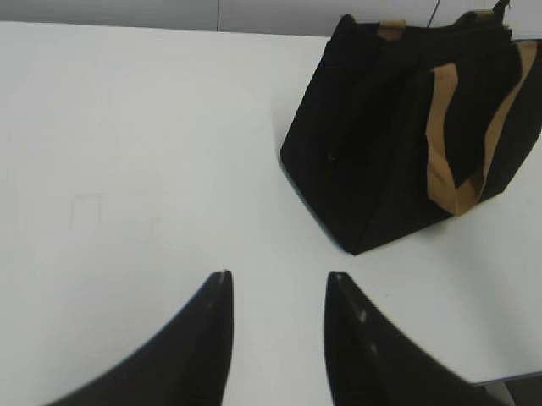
Could you check which is nearer to the camera, the bag at column 380, row 144 or the point at column 403, row 261? Answer in a sentence.
=> From the camera's viewpoint, the closer of the bag at column 380, row 144 and the point at column 403, row 261 is the bag at column 380, row 144.
I need to know which of the point at column 454, row 117 and the point at column 341, row 257 is farther from the camera. Answer in a sentence.
=> Of the point at column 454, row 117 and the point at column 341, row 257, the one sitting further away is the point at column 341, row 257.
Report the depth value at the point at column 192, row 293. Answer in a sentence.
=> The depth at the point at column 192, row 293 is 356 millimeters.
Measure the point at column 403, row 261 to the bag at column 380, row 144, straight line. Answer in a sentence.
=> In the real scene, the point at column 403, row 261 and the bag at column 380, row 144 are separated by 132 millimeters, point to point.
Camera distance of the point at column 141, row 310? Answer in a sentence.
=> The depth of the point at column 141, row 310 is 341 millimeters.
